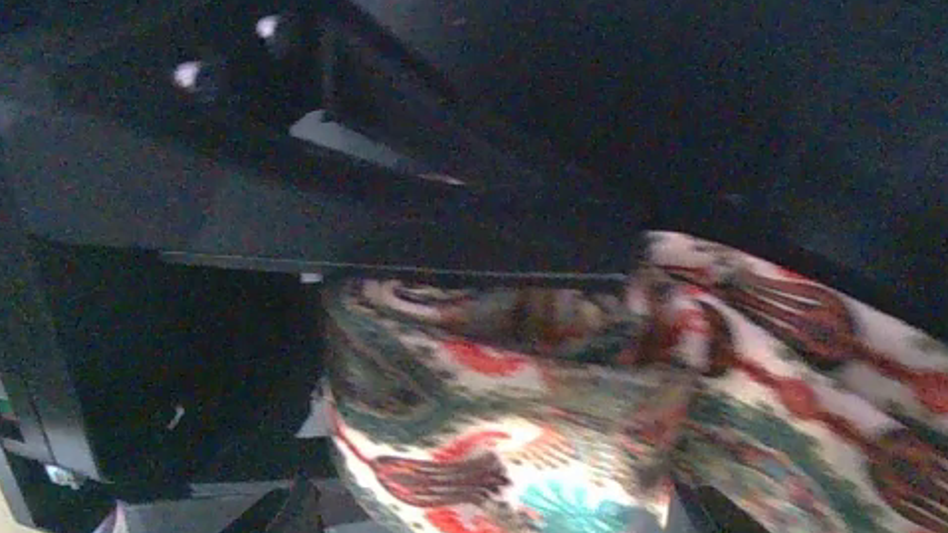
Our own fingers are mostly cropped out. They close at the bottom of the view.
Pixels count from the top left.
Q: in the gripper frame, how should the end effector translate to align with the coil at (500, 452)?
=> right: 0.0 inches, up: 0.2 inches
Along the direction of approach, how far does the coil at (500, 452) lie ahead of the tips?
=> around 0.3 inches
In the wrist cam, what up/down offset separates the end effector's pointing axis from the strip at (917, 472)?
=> up: 0.5 inches
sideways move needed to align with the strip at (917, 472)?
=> right: 1.9 inches
